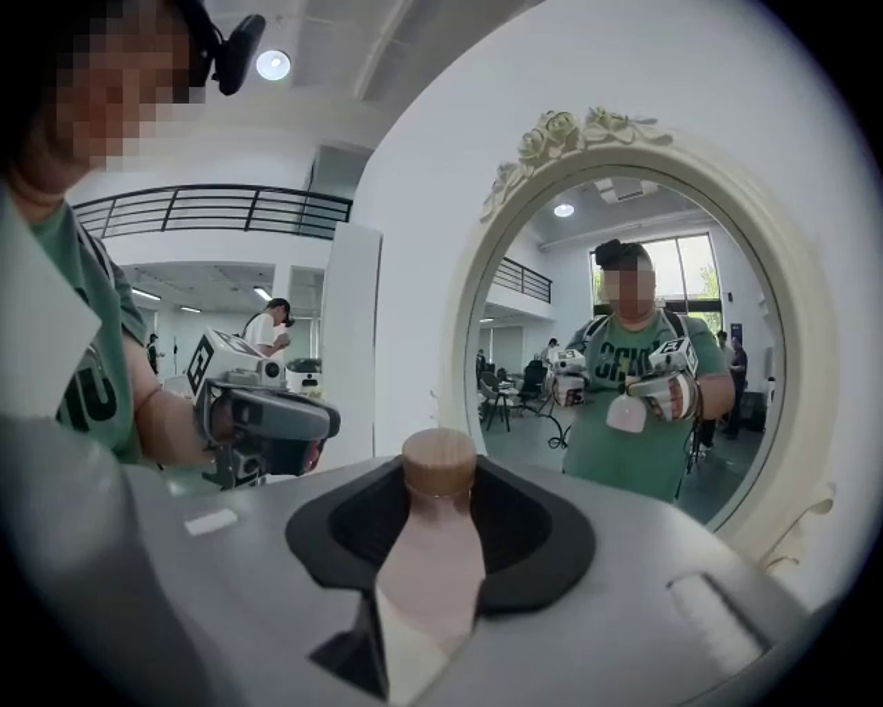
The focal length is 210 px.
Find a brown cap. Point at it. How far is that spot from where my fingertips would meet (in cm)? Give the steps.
Where the fingertips would meet: pixel (429, 455), depth ≈ 10.7 cm
Brown cap: pixel (436, 457), depth ≈ 9.5 cm
Ahead = object depth - fingertip depth = 9.5 - 10.7 = -1.2 cm
Right of the fingertips ≈ 0.4 cm
Down from the fingertips ≈ -0.5 cm
Total distance = sqrt(ahead^2 + right^2 + down^2) = sqrt((-1.2)^2 + 0.4^2 + (-0.5)^2) = 1.4 cm
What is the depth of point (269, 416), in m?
0.129
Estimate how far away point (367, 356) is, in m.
0.969
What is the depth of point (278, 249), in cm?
213.1
